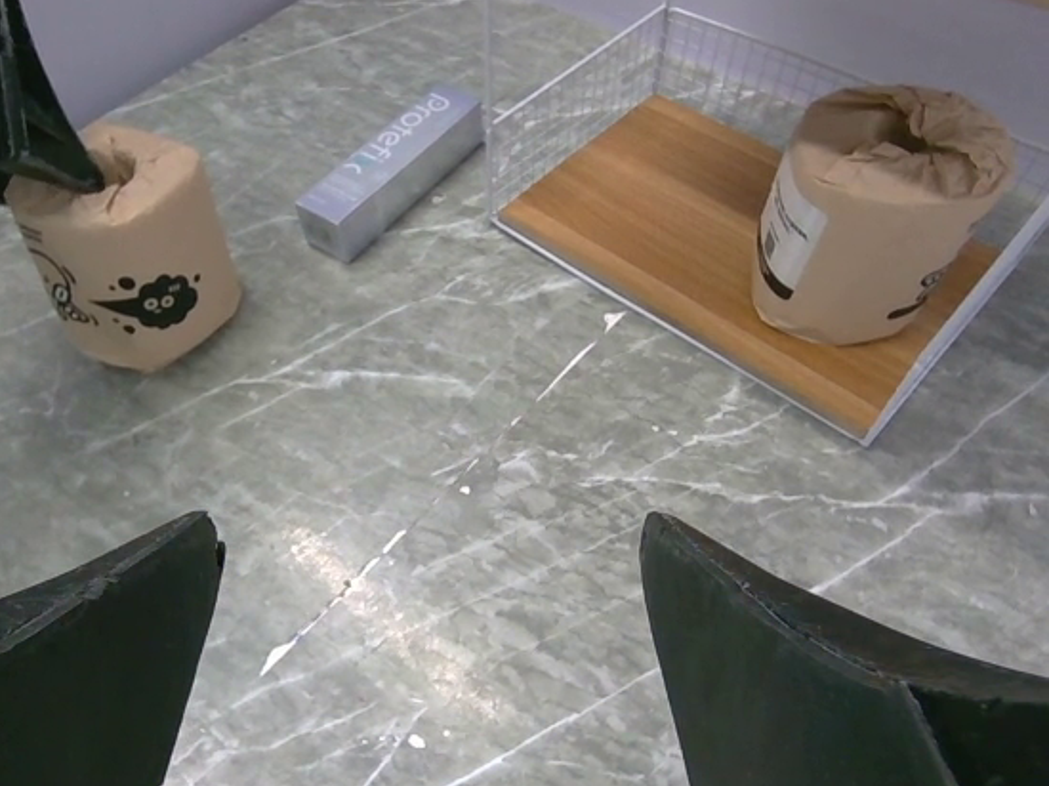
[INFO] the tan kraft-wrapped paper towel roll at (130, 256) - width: 11.2 centimeters
